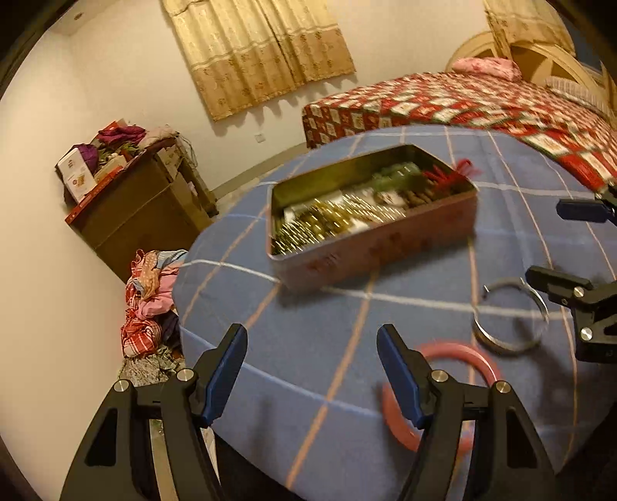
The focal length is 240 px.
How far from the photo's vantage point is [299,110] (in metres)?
1.979

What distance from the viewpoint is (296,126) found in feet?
6.824

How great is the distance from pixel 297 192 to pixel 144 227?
1044 millimetres

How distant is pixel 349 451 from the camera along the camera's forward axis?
10.7 centimetres

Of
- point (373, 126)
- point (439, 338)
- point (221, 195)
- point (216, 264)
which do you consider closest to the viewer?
point (439, 338)

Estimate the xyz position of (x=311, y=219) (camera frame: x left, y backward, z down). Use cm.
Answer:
(-0.1, -24.0, -4.7)

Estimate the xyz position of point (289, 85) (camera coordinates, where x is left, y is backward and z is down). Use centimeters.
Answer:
(19.6, -171.9, -165.6)

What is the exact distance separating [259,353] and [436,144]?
41.7 cm

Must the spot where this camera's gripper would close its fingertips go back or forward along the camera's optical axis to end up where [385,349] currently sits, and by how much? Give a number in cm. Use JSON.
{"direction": "back", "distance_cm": 3.0}

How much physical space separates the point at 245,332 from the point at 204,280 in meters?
0.174

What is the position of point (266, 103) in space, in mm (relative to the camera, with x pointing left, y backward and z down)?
(420, -1821, -1516)

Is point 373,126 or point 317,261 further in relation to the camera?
point 373,126

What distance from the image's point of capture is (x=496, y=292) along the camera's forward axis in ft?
0.483

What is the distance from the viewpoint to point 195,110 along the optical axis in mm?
1586

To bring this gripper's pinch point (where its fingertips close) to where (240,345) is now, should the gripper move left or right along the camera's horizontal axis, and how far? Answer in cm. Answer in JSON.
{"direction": "left", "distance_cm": 3.4}

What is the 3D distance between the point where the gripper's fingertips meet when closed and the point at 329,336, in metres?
0.051

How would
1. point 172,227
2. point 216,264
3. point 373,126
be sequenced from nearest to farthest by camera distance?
1. point 216,264
2. point 373,126
3. point 172,227

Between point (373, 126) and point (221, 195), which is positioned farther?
point (221, 195)

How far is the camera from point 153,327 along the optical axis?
2.749 feet

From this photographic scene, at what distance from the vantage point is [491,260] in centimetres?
16.7

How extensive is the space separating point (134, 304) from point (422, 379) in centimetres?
120.3

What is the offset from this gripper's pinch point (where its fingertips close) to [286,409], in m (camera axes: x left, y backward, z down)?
(0.016, -0.007, 0.061)

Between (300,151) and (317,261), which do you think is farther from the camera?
(300,151)

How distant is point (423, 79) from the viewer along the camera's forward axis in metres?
1.065

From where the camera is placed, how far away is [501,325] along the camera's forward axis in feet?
0.423

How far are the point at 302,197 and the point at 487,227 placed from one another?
0.234 m

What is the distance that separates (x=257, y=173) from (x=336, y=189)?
2129 millimetres
